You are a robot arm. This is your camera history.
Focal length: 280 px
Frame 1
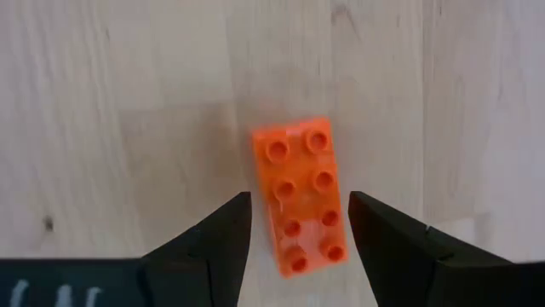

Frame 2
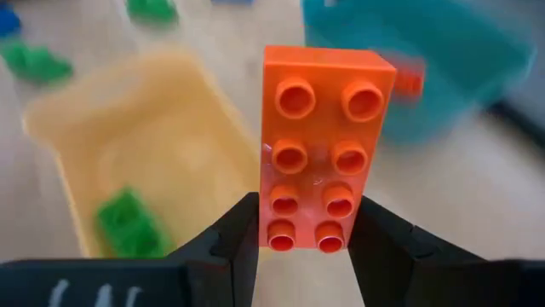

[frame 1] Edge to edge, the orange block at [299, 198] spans 3.0 centimetres.
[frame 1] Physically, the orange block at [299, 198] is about 6.1 centimetres in length.
